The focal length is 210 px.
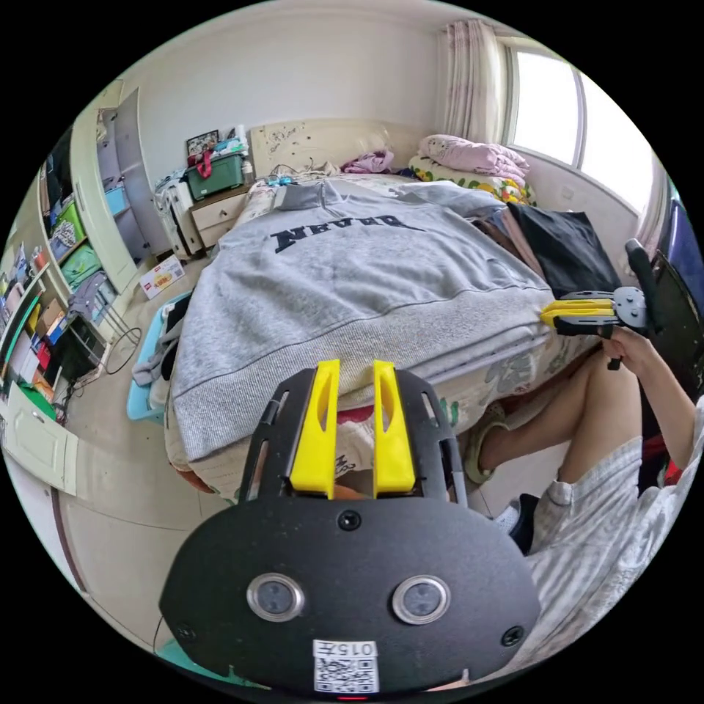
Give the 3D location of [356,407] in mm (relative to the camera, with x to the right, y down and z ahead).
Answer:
(2, 54, 228)

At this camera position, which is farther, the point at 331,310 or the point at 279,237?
the point at 279,237

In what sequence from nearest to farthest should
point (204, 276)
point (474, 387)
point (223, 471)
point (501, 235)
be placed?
point (223, 471), point (474, 387), point (204, 276), point (501, 235)

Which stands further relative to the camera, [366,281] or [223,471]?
[366,281]

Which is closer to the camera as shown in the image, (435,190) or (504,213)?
(504,213)

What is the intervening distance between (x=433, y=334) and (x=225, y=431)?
27.3cm

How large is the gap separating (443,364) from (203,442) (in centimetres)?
30.1

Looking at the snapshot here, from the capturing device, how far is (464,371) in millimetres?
264

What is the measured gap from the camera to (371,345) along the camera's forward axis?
244mm

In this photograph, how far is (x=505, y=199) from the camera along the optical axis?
41.79 inches

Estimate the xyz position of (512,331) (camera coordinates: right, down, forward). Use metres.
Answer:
(0.263, -0.045, 0.283)

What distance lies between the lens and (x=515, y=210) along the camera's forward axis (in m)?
0.45

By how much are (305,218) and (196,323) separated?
51.8cm

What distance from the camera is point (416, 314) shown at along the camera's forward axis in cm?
26.4

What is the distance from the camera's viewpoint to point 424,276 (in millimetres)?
331

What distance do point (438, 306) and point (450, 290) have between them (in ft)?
0.18

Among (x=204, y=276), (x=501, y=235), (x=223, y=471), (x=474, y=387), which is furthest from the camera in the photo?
(x=501, y=235)

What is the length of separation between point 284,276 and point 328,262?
9.5cm

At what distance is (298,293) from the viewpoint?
289 millimetres

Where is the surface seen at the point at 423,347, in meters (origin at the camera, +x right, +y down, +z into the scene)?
(0.085, -0.014, 0.248)

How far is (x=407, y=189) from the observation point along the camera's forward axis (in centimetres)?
74.4

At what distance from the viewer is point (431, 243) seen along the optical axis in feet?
1.45

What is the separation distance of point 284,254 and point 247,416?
362mm
